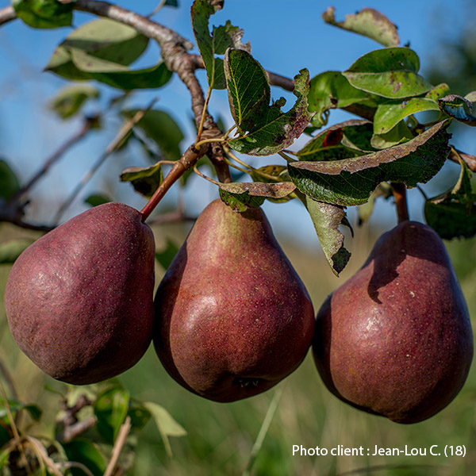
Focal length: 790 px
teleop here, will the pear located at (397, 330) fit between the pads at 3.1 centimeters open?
Nope.

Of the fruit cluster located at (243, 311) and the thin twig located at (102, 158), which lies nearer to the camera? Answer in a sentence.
Of the two, the fruit cluster located at (243, 311) and the thin twig located at (102, 158), the one nearest the camera is the fruit cluster.

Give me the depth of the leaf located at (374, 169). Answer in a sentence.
The camera depth at the leaf located at (374, 169) is 32.2 centimeters.

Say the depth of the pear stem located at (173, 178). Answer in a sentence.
The pear stem located at (173, 178) is at a depth of 35.0 centimeters.

